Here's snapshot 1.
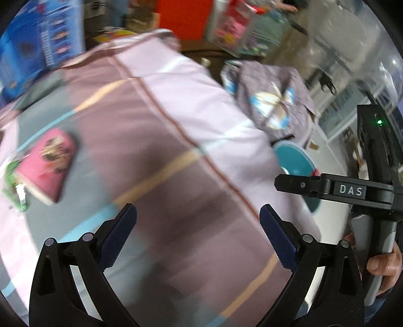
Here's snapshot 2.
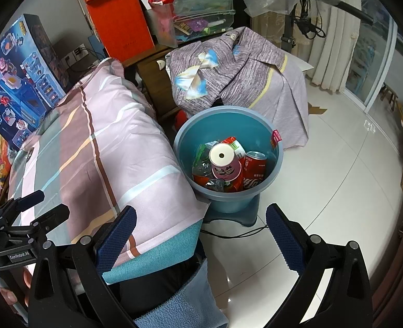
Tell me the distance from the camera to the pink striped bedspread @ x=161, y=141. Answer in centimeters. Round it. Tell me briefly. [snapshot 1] Estimated at 22 centimeters.
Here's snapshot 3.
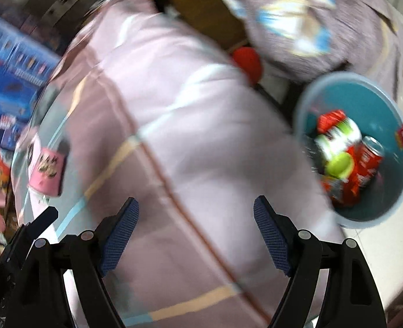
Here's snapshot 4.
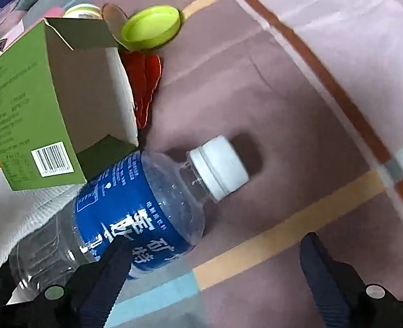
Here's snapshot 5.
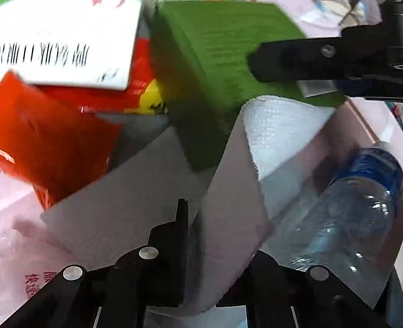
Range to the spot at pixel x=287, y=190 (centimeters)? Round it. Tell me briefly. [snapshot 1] Maybe 14 centimeters.
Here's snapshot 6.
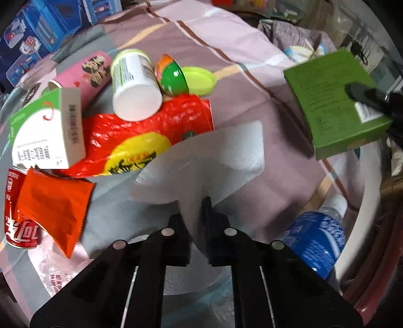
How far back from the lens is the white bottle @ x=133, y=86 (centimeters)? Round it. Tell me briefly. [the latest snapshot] It's about 12 centimeters away.
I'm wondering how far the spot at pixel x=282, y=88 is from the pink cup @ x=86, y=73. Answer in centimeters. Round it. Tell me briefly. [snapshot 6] Best guess: 27 centimeters.
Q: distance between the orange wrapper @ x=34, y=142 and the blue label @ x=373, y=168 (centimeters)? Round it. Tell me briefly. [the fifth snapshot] About 20 centimeters apart.
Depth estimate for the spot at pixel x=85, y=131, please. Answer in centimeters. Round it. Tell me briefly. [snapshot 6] 13 centimeters or so.
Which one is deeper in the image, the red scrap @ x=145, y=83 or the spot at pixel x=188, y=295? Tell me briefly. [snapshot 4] I'd go with the red scrap @ x=145, y=83.
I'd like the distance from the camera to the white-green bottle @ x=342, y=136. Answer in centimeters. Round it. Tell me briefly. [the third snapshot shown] It's 25 centimeters away.
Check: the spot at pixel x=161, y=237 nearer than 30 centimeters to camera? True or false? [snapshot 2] True.
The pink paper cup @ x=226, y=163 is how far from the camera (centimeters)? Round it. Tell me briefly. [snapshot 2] It's roughly 32 centimeters from the lens.
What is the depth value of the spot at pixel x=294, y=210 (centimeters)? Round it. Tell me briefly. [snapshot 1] The depth is 22 centimeters.
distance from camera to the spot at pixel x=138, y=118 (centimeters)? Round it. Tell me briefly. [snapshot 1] 23 centimeters from the camera.
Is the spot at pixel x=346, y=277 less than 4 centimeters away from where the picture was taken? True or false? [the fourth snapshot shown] False.
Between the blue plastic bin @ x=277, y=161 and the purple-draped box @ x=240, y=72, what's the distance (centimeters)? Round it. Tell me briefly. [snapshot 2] My estimate is 25 centimeters.
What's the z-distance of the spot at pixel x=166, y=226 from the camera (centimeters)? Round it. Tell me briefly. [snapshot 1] Around 17 centimeters.
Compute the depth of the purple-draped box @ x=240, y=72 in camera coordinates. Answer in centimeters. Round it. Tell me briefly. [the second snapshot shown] 36 centimeters.
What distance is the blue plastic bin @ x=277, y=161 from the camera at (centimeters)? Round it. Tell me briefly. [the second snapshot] The camera is 28 centimeters from the blue plastic bin @ x=277, y=161.
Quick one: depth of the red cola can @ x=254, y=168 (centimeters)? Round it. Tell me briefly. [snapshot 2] Roughly 37 centimeters from the viewpoint.
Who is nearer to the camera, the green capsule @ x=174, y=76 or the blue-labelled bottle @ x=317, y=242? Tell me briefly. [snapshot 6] That would be the blue-labelled bottle.
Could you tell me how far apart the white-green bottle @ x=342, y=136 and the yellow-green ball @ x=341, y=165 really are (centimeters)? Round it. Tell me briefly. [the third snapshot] About 5 centimeters.
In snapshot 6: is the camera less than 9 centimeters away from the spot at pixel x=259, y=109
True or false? False.
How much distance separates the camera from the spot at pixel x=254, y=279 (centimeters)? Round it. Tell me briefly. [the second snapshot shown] Looks like 51 centimeters.
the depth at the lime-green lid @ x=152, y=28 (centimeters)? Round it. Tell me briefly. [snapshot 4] About 22 centimeters.
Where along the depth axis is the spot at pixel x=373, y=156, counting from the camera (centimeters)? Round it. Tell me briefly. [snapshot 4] Around 14 centimeters.
